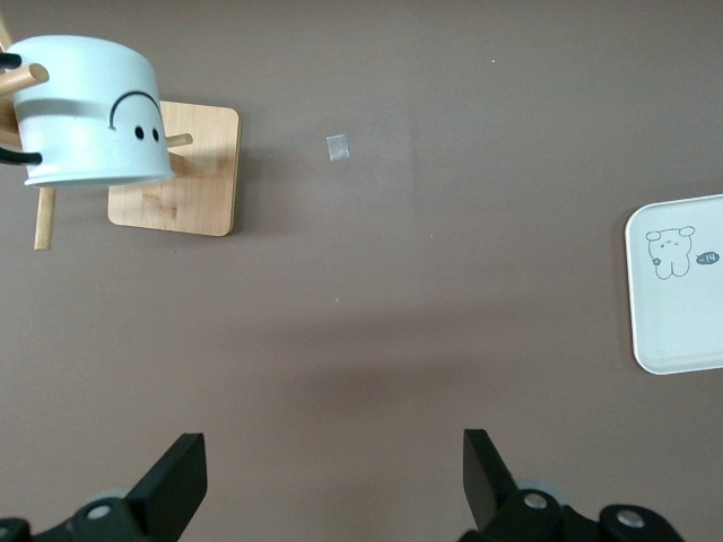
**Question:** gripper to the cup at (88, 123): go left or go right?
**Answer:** left

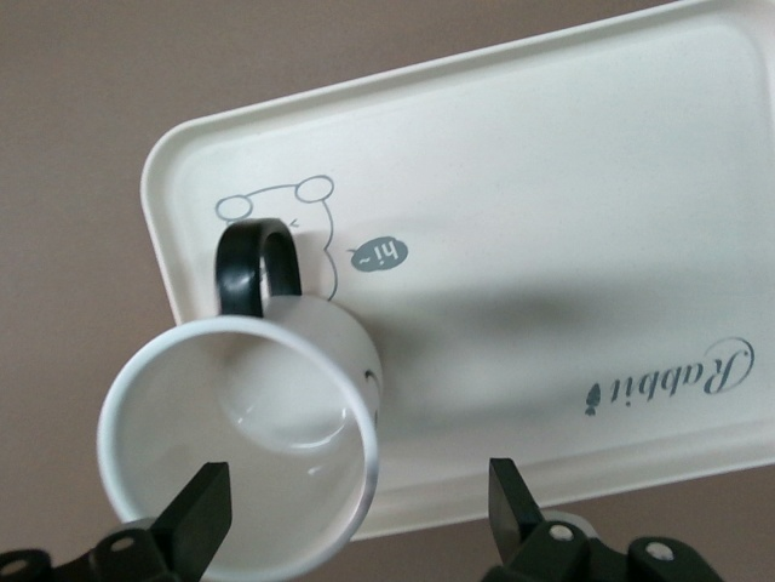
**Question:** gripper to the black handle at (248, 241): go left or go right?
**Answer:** left

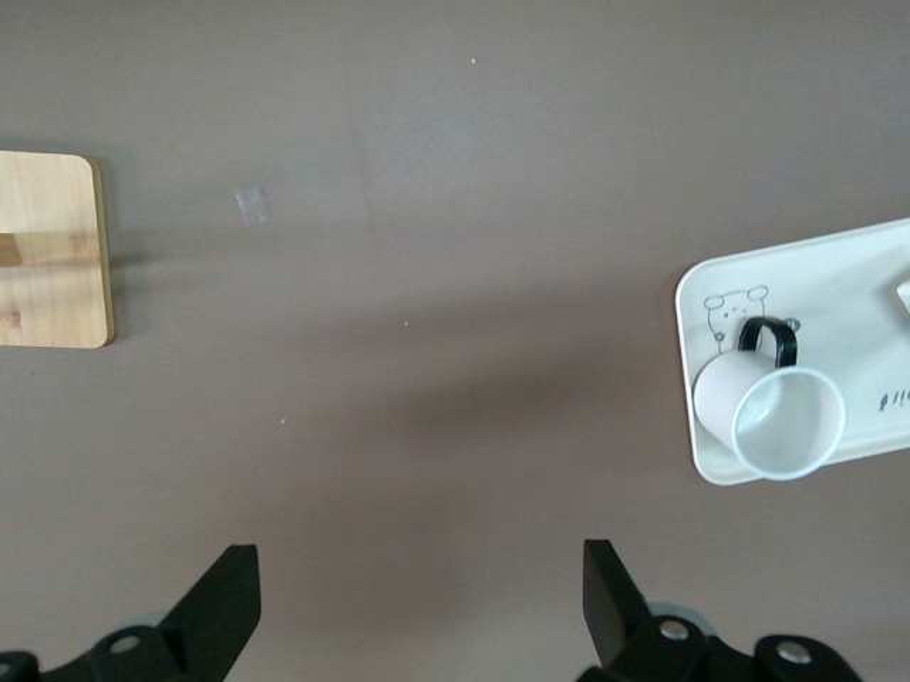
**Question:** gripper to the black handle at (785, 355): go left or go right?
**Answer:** right

